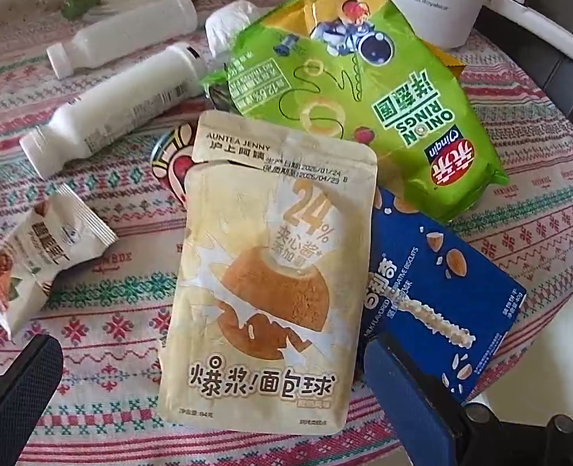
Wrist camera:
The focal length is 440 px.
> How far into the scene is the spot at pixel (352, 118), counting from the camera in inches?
9.0 inches
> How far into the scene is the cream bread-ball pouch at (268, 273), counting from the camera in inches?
6.8 inches
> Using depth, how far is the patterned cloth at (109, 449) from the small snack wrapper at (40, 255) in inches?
5.2 inches
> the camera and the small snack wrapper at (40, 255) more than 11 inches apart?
No
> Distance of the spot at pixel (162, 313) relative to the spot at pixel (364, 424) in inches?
5.7 inches
